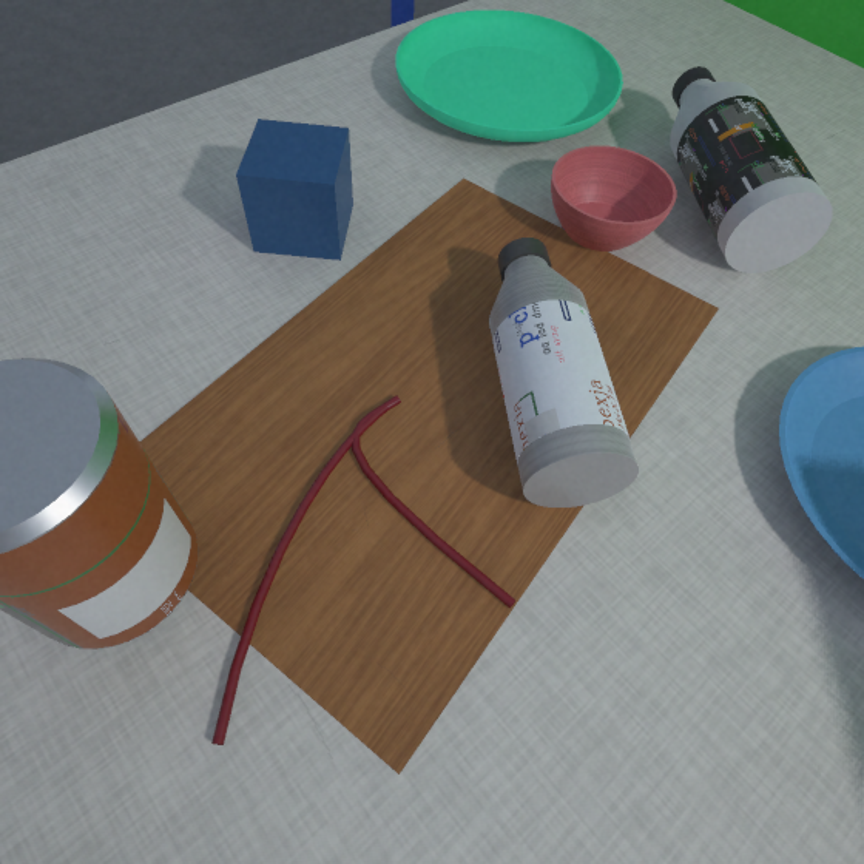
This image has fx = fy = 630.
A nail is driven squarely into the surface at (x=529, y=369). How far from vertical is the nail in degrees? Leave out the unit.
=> 43
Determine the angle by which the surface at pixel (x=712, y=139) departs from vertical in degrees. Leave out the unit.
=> 34
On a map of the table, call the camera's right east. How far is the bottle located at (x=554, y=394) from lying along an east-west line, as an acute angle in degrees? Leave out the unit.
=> 84
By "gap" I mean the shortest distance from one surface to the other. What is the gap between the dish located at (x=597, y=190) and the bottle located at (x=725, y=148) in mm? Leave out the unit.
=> 24
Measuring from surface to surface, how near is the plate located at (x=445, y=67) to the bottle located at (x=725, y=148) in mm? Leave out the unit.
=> 38
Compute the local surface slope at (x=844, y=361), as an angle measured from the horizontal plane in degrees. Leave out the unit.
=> 40
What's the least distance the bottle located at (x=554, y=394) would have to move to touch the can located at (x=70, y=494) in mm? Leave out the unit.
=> 152
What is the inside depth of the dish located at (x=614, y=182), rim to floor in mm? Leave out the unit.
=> 33
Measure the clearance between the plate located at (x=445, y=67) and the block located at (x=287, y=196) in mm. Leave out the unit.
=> 101
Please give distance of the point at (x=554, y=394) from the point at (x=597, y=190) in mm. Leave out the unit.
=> 226
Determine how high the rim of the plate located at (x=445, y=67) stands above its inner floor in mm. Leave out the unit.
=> 19
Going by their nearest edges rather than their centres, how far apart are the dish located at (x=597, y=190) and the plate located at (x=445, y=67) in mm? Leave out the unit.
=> 44
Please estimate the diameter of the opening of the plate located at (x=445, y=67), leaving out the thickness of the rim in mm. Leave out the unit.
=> 179
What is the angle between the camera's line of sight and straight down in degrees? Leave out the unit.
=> 33
